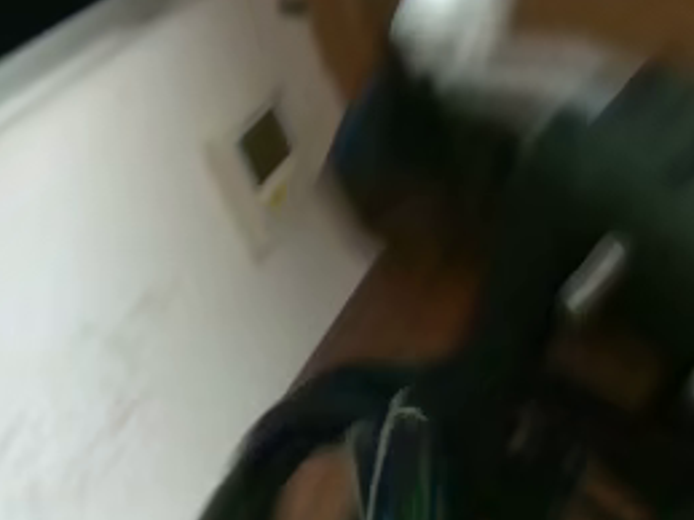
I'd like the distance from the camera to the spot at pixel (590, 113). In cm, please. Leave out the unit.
12.7
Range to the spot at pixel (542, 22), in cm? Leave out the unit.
85.5
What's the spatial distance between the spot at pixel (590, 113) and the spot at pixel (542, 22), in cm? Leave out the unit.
77.4
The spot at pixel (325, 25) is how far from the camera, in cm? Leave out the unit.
97.3
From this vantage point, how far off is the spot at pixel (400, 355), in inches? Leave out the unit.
34.5
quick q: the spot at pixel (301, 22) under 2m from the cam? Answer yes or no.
yes
